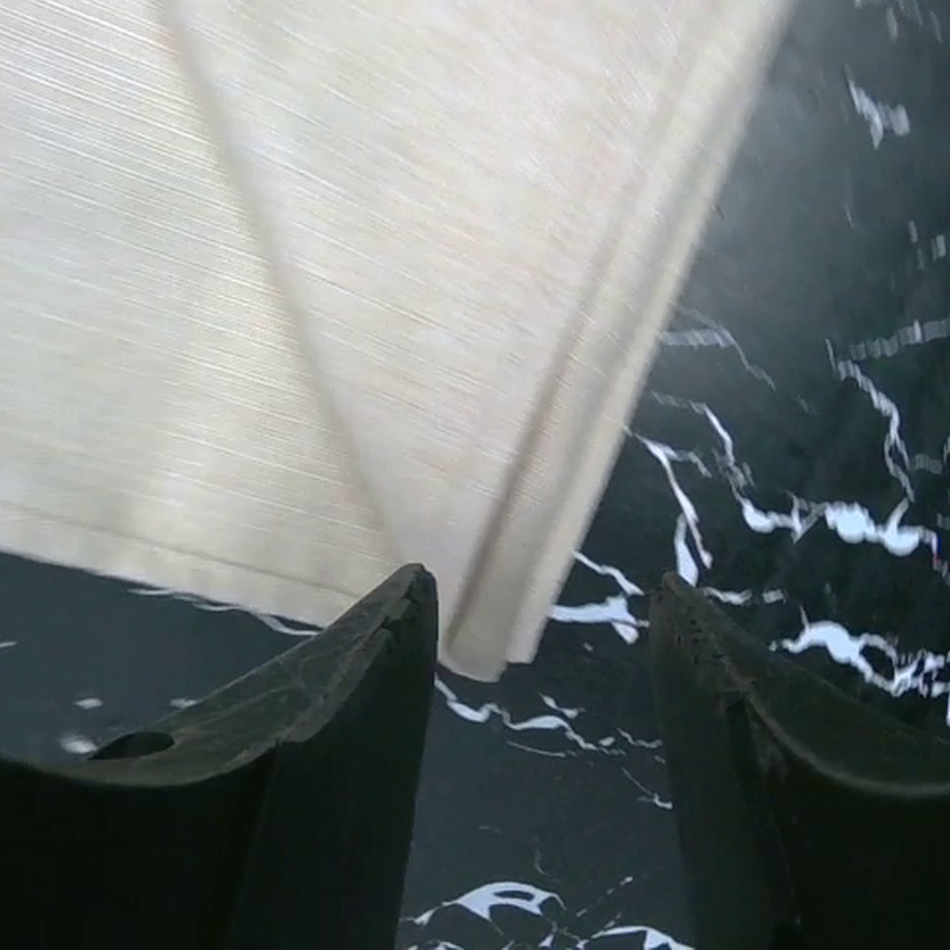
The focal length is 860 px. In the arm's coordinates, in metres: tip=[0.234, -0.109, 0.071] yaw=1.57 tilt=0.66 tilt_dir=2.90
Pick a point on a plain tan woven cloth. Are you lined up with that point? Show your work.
Plain tan woven cloth: pixel (203, 266)
Spot straight below the gripper: (497, 496)
Gap right in the image ≈ -0.063 m
Gap up in the image ≈ 0.054 m
Image right, in the arm's axes = (cos(yaw), sin(yaw)) = (cos(1.57), sin(1.57)) = (0.001, 1.000)
Image up, in the arm's axes = (-sin(yaw), cos(yaw)) = (-1.000, 0.001)
Move = gap right × image right + gap up × image up = -0.063 × (0.001, 1.000) + 0.054 × (-1.000, 0.001) = (-0.054, -0.063) m
Goal = tip + move = (0.234, -0.109) + (-0.054, -0.063) = (0.180, -0.172) m
Length of the move = √((-0.054)² + (-0.063)²) = 0.083 m
Lined up (within 0.02 m)? 0.083 ≥ 0.02, so no
